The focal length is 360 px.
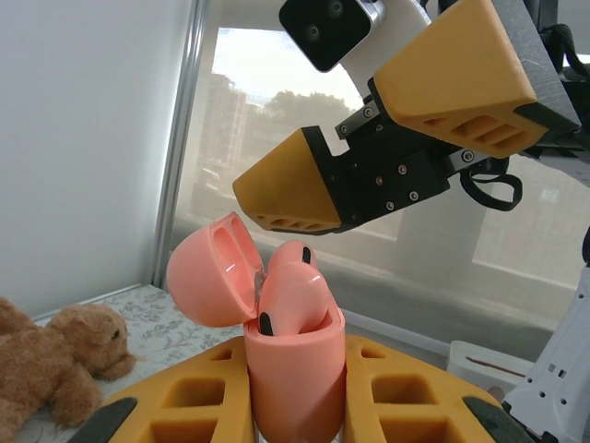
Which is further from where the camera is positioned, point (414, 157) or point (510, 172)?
point (510, 172)

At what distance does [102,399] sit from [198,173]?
0.581 m

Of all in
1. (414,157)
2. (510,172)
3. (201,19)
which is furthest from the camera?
(201,19)

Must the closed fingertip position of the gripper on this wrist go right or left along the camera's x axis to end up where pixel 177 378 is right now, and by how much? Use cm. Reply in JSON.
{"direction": "left", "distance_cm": 2.4}

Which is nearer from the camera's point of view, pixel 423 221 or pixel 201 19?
pixel 423 221

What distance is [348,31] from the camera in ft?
0.597

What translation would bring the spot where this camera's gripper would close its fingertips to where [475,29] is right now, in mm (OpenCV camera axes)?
(46, -85, 1)

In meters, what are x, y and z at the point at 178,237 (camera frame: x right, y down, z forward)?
(-0.301, 0.043, 0.971)

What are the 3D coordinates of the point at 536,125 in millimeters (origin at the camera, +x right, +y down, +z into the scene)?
(73, -29, 107)

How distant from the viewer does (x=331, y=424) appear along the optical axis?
72mm

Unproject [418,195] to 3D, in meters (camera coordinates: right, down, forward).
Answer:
(0.064, -0.013, 0.182)

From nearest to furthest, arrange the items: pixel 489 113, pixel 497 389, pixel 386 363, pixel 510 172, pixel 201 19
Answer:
1. pixel 386 363
2. pixel 489 113
3. pixel 497 389
4. pixel 510 172
5. pixel 201 19

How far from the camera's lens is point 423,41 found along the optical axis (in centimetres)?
9.7

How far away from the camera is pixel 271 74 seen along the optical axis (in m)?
0.842

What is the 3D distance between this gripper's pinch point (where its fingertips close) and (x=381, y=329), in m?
0.769

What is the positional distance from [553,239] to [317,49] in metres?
0.718

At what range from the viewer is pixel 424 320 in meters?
0.781

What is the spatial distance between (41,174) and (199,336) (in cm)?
41.6

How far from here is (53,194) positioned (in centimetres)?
67.8

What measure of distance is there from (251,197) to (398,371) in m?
0.116

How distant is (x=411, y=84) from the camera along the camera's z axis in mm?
98

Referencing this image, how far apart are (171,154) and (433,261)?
66.3 centimetres

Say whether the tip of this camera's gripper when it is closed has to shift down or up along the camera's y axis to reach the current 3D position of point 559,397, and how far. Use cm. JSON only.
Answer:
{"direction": "down", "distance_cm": 14.5}

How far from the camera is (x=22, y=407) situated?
15.93 inches

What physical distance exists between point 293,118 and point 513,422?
823 mm

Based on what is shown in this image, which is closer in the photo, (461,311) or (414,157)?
(414,157)

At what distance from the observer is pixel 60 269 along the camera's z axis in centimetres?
73.3
